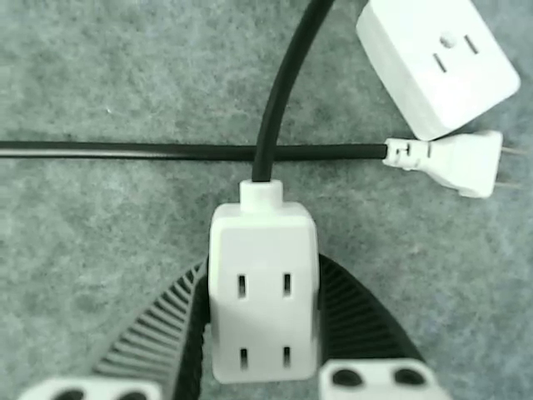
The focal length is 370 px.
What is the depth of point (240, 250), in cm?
10.0
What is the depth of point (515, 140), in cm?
14.5
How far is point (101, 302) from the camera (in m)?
0.128
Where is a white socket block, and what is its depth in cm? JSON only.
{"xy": [262, 292], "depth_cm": 10.2}
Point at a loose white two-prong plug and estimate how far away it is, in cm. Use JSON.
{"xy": [458, 161], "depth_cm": 13.1}
